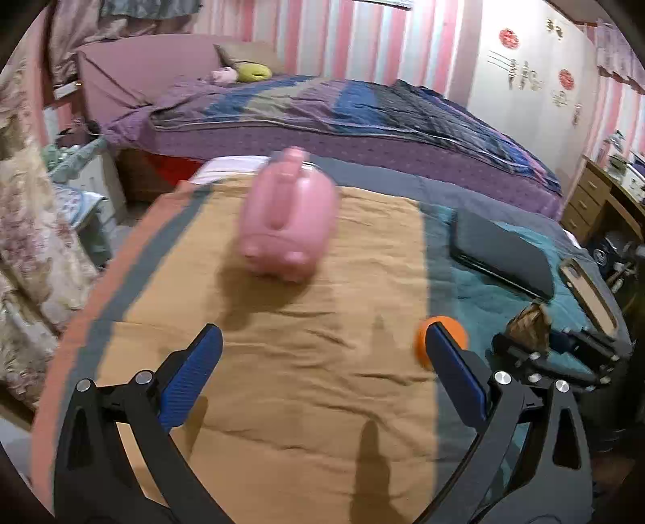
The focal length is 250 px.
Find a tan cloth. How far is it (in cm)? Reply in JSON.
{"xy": [319, 402], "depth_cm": 12.7}
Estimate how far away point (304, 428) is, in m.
0.114
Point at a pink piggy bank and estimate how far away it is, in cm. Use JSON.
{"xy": [290, 210], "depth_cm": 15.2}
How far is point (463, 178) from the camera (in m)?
0.696
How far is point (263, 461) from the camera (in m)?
0.096
